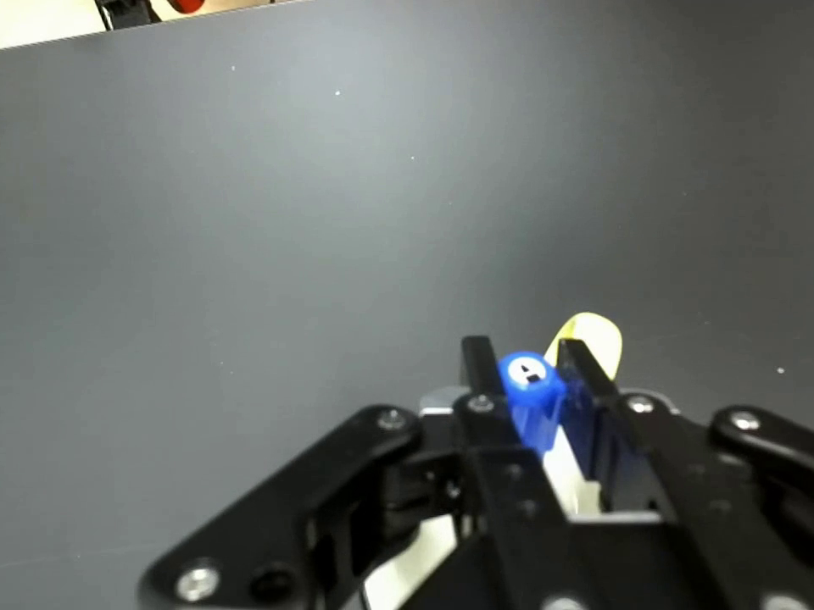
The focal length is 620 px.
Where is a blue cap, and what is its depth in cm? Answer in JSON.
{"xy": [535, 388], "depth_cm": 14.9}
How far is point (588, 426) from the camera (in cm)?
14.0
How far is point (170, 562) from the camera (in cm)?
8.5
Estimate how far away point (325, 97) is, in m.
0.297
